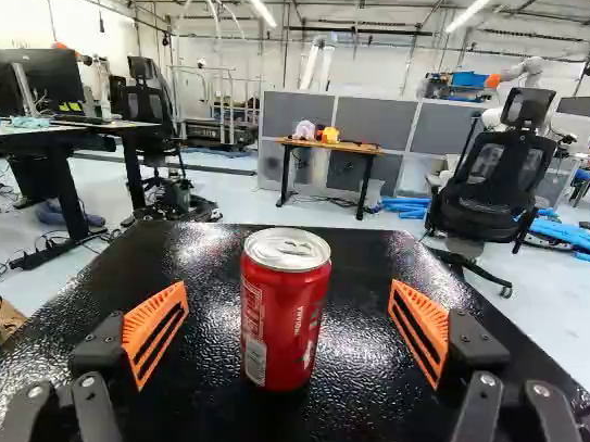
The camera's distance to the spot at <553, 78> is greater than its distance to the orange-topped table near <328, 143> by 3.31 m.
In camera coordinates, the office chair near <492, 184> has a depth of 1.49 m.
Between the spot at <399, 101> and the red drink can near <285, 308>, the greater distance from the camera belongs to the spot at <399, 101>.
